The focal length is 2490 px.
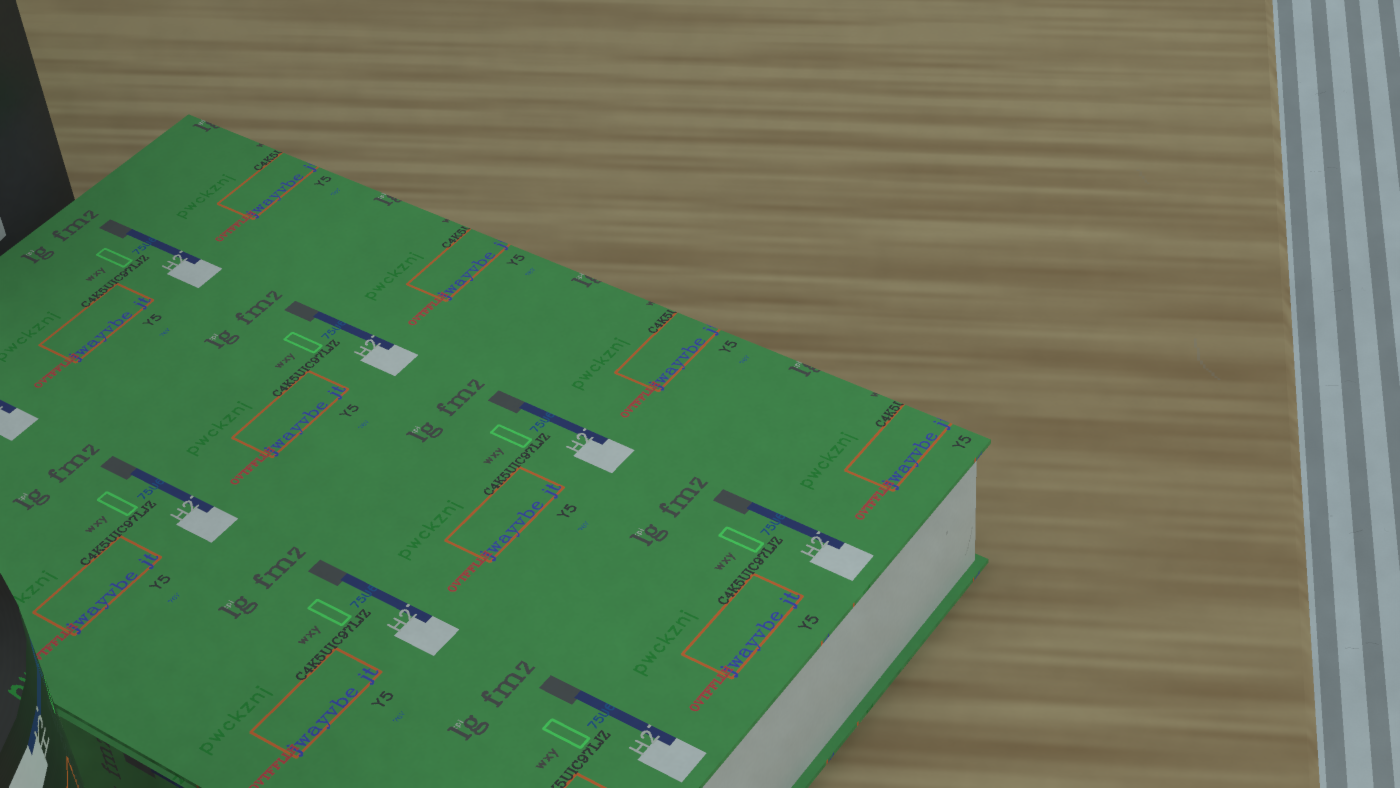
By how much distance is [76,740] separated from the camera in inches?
16.13

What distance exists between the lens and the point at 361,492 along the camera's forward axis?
44.0 centimetres

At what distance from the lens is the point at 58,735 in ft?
1.026

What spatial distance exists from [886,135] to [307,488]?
180 mm

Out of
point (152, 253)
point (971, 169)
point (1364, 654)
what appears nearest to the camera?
point (152, 253)

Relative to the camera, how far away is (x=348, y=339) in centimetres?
47.1

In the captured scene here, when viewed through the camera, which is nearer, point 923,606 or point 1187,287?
point 923,606

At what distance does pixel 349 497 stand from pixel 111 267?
0.087 m

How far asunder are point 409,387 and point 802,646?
9.8cm

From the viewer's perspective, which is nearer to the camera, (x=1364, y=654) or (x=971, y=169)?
(x=971, y=169)

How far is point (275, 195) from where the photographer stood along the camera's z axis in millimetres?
506

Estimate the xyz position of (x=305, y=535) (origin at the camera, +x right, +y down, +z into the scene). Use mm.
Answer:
(-69, 25, 433)

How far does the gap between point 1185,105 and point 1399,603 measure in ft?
2.879

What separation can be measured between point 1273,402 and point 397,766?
7.69 inches

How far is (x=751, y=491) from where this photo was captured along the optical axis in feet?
1.425

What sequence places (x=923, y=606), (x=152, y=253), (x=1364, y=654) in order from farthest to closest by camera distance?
(x=1364, y=654) > (x=152, y=253) > (x=923, y=606)

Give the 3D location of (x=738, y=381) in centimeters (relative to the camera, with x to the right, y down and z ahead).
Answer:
(0.7, -0.2, 45.5)

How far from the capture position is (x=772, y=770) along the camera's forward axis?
0.415m

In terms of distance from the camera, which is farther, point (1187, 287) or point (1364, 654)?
point (1364, 654)

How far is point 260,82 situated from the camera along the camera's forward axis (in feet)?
1.941

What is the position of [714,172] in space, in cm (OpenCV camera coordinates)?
(0.3, -4.9, 55.5)

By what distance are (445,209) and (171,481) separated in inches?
4.95

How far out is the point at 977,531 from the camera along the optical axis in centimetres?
46.8
